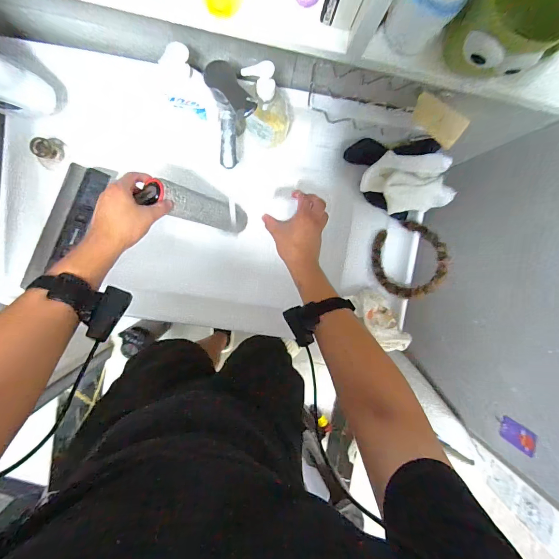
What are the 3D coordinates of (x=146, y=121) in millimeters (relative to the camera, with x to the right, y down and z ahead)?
(-290, -346, 688)

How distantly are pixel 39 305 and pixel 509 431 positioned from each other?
2.419 ft

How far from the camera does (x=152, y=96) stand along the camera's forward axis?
67.0cm

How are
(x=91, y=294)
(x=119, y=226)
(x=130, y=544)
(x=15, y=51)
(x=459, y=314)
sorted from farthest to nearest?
(x=459, y=314), (x=15, y=51), (x=119, y=226), (x=91, y=294), (x=130, y=544)

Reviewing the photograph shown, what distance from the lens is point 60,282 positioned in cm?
37.0

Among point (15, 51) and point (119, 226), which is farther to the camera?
point (15, 51)

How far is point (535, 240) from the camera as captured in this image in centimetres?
56.8

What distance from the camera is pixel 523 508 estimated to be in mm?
486

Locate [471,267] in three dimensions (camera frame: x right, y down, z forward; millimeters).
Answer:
(443, -27, 727)

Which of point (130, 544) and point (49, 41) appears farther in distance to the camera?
point (49, 41)

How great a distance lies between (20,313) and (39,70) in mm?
493

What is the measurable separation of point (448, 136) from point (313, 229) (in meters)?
0.260

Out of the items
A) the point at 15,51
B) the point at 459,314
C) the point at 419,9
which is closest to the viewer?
the point at 419,9

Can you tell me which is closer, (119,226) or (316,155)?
(119,226)

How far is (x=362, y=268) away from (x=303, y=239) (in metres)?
0.195

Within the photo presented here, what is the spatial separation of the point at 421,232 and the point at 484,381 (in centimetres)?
33.4

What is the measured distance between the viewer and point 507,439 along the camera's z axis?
55.3 cm

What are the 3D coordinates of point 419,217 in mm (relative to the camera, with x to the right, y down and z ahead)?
(280, -125, 631)

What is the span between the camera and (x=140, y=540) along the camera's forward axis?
30.3 cm

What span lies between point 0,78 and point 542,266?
2.960 feet

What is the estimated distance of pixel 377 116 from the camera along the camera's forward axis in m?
0.539

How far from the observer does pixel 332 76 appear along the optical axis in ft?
1.713

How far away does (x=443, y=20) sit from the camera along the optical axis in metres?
0.257
